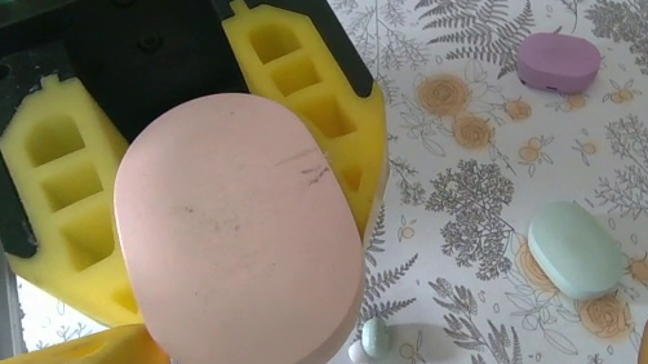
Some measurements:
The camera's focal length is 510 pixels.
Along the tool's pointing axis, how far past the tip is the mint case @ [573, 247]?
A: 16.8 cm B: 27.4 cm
A: 16.8 cm
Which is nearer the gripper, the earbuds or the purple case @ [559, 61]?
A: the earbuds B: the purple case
A: the earbuds
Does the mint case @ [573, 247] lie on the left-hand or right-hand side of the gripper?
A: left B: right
B: right
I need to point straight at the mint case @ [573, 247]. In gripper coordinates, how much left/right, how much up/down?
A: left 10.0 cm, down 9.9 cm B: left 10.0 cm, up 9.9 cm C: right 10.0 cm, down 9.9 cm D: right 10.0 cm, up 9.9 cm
C: right 10.0 cm, down 9.9 cm
